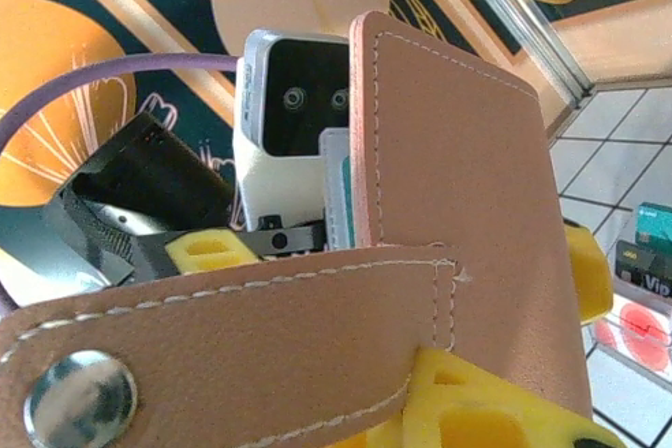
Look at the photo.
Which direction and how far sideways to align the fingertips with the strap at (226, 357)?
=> Roughly 19 millimetres to the left.
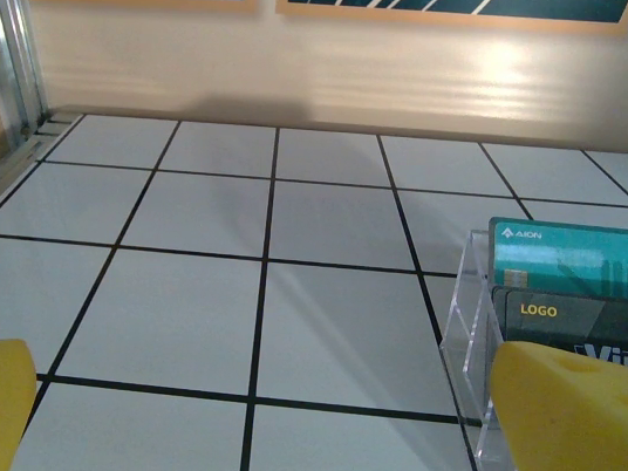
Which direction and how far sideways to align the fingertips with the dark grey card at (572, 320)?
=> Roughly 136 millimetres to the right.
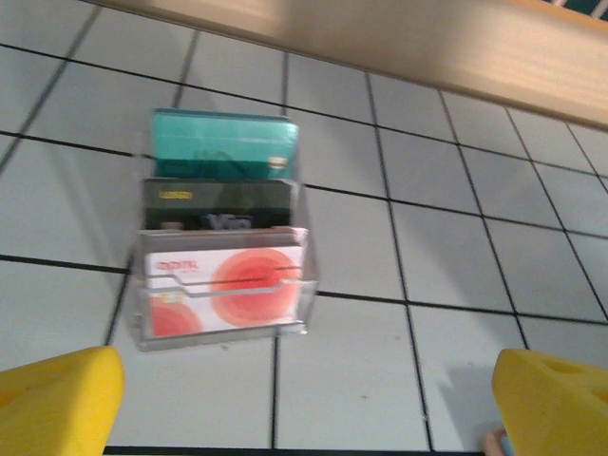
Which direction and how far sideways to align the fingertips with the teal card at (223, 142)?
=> Roughly 52 millimetres to the left.
